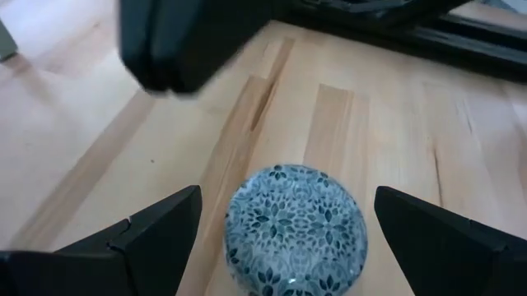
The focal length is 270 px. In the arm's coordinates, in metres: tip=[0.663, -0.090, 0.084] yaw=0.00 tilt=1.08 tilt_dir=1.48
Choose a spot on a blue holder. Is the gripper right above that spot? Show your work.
Blue holder: pixel (296, 226)
Where the gripper would land: (285, 208)
Offset right in the picture ≈ 0.005 m
Offset up in the picture ≈ -0.008 m
Picture right, in the arm's axes = (cos(yaw), sin(yaw)) = (cos(0.00), sin(0.00)) = (1.000, 0.000)
Picture up, in the arm's axes = (-sin(yaw), cos(yaw)) = (0.000, 1.000)
Move = offset right × picture right + offset up × picture up = 0.005 × (1.000, 0.000) + (-0.008) × (0.000, 1.000) = (0.005, -0.008) m
New position = tip + move = (0.663, -0.090) + (0.005, -0.008) = (0.668, -0.098) m
Length of the move = √(0.005² + (-0.008)²) = 0.009 m
Lined up (within 0.02 m)? 0.009 < 0.02, so yes
